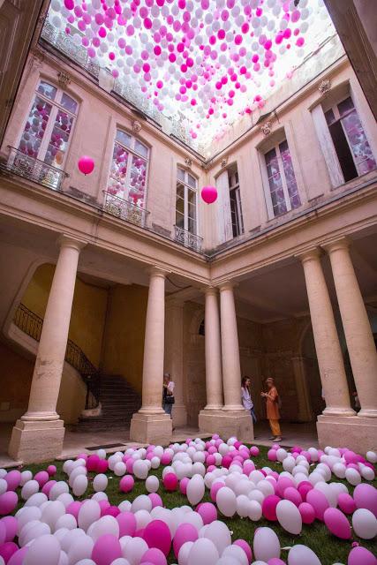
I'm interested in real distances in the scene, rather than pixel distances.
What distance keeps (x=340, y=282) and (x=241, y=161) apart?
6.06 meters

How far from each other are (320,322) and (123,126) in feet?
28.4

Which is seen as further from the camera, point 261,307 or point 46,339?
point 261,307

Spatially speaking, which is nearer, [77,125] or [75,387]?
[77,125]

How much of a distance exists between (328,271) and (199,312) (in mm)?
4961

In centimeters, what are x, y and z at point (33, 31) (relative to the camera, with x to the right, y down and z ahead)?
(-174, -281, 302)

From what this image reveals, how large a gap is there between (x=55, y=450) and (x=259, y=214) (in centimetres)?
809

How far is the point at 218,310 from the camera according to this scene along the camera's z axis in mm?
9859

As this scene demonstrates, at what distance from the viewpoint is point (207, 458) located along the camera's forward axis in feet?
14.9

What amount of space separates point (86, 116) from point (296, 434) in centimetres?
1142

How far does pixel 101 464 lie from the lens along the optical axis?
13.5 feet

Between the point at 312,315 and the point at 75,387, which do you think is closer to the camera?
the point at 312,315

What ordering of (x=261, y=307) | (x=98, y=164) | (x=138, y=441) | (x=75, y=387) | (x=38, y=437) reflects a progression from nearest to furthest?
(x=38, y=437) < (x=138, y=441) < (x=98, y=164) < (x=75, y=387) < (x=261, y=307)

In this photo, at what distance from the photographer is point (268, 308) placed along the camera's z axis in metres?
11.7

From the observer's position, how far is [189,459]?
4.19 meters

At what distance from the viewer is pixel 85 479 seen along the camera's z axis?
316cm

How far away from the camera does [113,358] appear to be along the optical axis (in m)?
12.9

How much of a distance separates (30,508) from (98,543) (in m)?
0.94

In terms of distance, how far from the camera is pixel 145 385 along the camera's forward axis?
274 inches

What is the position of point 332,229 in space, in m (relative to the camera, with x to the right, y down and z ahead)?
(3.50, -1.28, 6.56)

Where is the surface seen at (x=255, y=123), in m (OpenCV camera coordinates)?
(2.43, -5.78, 9.78)

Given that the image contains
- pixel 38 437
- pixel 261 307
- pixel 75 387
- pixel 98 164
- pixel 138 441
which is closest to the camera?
pixel 38 437

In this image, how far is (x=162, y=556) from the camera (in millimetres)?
1690
